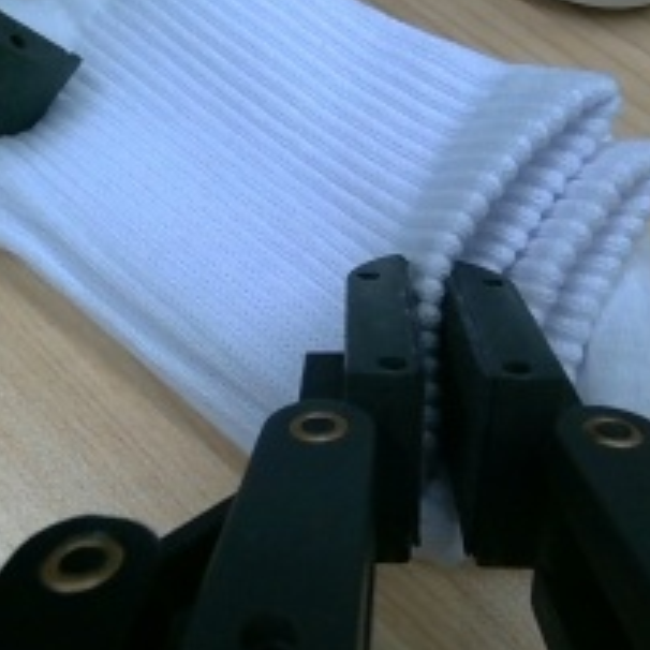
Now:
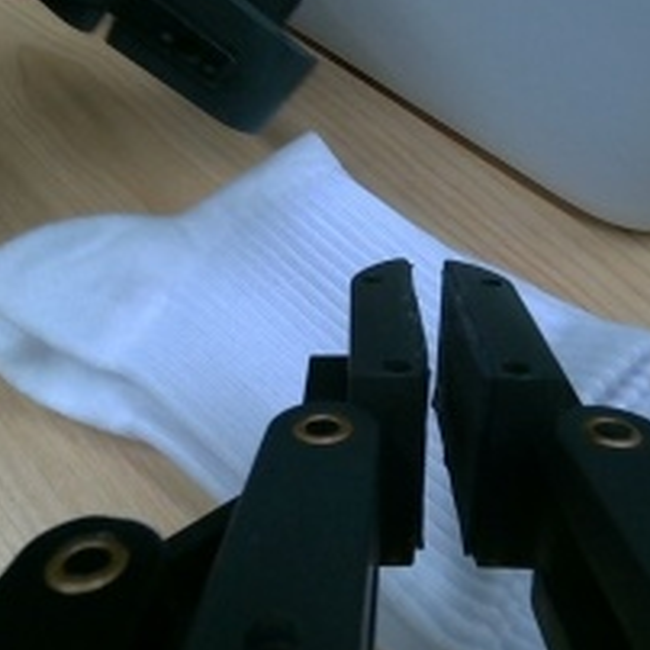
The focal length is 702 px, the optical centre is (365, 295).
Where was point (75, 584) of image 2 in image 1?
on the gripper
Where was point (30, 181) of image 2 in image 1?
out of view
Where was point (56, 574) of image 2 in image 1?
on the gripper
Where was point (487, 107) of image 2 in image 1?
out of view
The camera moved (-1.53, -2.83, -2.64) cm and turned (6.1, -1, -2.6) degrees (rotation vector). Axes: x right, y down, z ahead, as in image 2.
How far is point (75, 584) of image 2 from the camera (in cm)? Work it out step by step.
Match in image 1: it moves with the camera, so can't triangulate
Depth ≈ 5.5 cm
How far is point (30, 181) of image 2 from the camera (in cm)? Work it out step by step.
Match in image 1: out of view, so can't triangulate
Depth ≈ 20.4 cm
